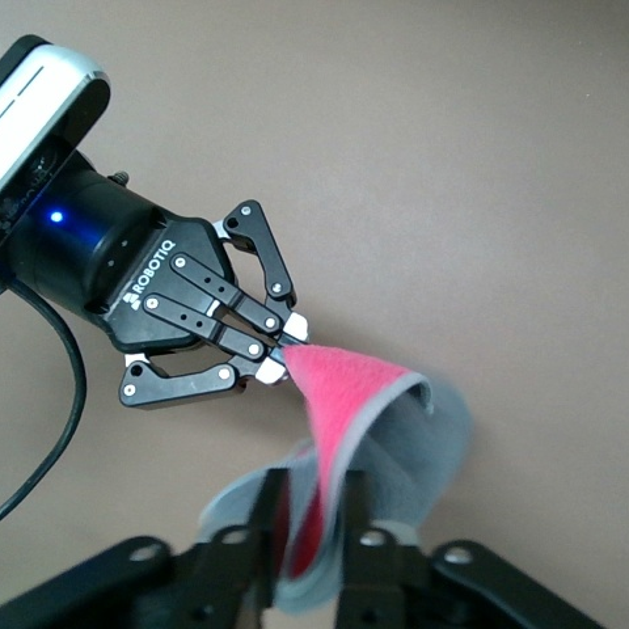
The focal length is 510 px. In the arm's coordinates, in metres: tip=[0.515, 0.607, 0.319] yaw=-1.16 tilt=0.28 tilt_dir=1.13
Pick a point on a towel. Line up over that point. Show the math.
Towel: at (324, 372)
Going straight down, the gripper lands at: (318, 501)
Error right in the image ≈ -0.002 m
Error up in the image ≈ 0.041 m
Image right, in the arm's axes = (cos(yaw), sin(yaw)) = (cos(-1.16), sin(-1.16)) = (0.399, -0.917)
Image up, in the arm's axes = (-sin(yaw), cos(yaw)) = (0.917, 0.399)
Move = error right × image right + error up × image up = -0.002 × (0.399, -0.917) + 0.041 × (0.917, 0.399) = (0.037, 0.018) m
New position = tip + move = (0.515, 0.607) + (0.037, 0.018) = (0.552, 0.625) m
Distance to move = √(0.037² + 0.018²) = 0.041 m
Lined up before moving (within 0.02 m)? 0.041 ≥ 0.02, so no
